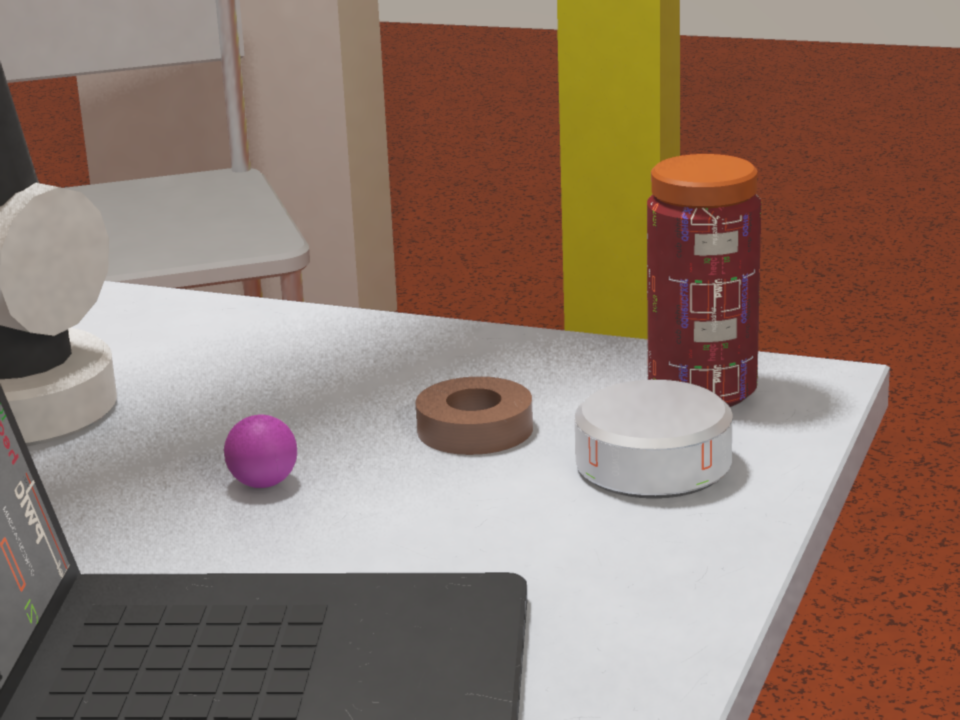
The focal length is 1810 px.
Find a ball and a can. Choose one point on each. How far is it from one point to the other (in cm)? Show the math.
Ball: at (260, 451), depth ≈ 96.0 cm
Can: at (653, 438), depth ≈ 94.0 cm
Difference in the image plane ≈ 20.7 cm
Depth difference = 96.0 - 94.0 = 2.0 cm
Distance = √(difference in the image plane² + depth difference²) = √(20.7² + 2.0²) = 20.8 cm
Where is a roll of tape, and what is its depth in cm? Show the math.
Location: (474, 415)
Edges: (416, 415), (532, 415)
Apparent span = 532 - 416 = 116 px
Actual span ≈ 6.6 cm
Distance = focal length × actual span / apparent span = 1810 × 6.6 / 116 = 103.0 cm
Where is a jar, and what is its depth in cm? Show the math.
Location: (704, 274)
Edges: (647, 280), (759, 280)
Apparent span = 759 - 647 = 112 px
Actual span ≈ 6.4 cm
Distance = focal length × actual span / apparent span = 1810 × 6.4 / 112 = 103.4 cm
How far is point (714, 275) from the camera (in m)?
1.014
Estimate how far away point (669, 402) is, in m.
0.981
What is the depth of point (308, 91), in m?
3.081
